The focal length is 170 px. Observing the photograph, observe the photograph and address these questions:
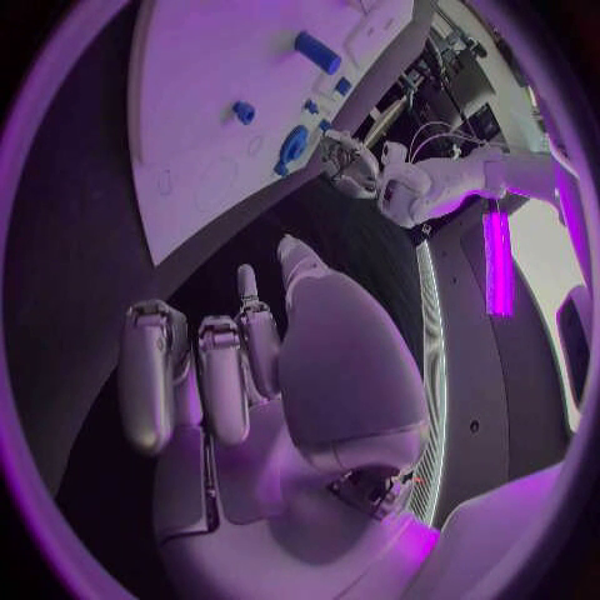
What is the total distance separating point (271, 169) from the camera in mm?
257

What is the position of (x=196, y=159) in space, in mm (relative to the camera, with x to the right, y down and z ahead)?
(-88, -102, 116)

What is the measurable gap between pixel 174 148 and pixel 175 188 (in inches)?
1.81

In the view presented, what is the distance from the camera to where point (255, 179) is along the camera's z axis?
0.24m

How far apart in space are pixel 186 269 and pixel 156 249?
11.1cm

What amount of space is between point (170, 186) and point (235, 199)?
12.8 cm

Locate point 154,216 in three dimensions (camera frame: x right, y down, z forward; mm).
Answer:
(-129, -61, 114)

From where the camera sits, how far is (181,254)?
0.21 metres

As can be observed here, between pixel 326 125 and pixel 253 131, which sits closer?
pixel 253 131

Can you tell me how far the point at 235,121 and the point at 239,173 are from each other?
0.09m

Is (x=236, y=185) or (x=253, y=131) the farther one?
(x=236, y=185)

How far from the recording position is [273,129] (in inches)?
6.82

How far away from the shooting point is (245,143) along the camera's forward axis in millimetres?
155

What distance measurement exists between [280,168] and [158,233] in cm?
21.6

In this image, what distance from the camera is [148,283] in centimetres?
16.7

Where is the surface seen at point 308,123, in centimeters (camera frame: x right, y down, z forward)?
(2.2, -24.3, 22.7)

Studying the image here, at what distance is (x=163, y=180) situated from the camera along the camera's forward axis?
3.89 inches

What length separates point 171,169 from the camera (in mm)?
99

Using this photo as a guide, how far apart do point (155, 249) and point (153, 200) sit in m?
0.06

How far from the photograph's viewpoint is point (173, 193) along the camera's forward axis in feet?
0.39
